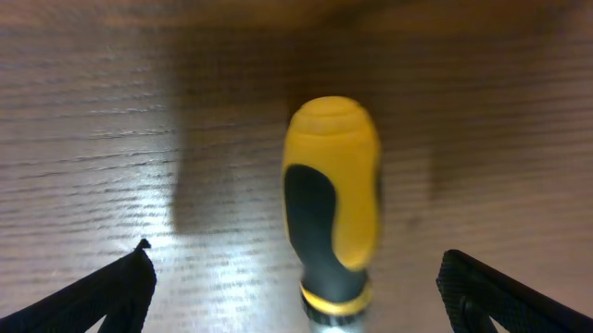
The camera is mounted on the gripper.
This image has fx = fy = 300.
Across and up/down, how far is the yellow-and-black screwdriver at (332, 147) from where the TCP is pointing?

right by 0.010 m; up by 0.044 m

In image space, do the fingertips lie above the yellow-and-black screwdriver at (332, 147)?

no

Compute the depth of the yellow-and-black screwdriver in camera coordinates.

0.075 m

